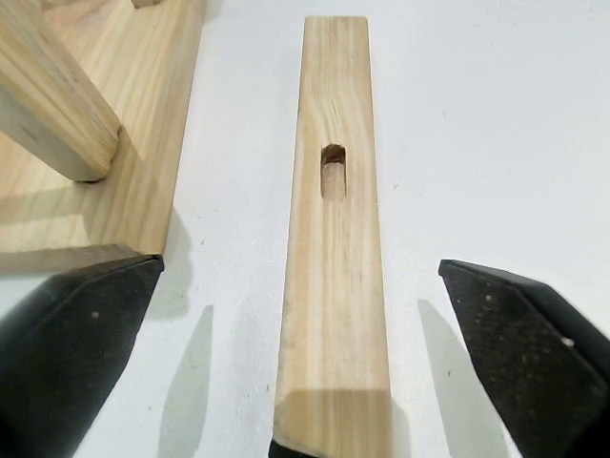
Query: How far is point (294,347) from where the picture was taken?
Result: Depth: 9.4 centimetres.
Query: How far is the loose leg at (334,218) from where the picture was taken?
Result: Depth: 11.0 centimetres.
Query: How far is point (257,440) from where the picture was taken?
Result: Depth: 10.4 centimetres.
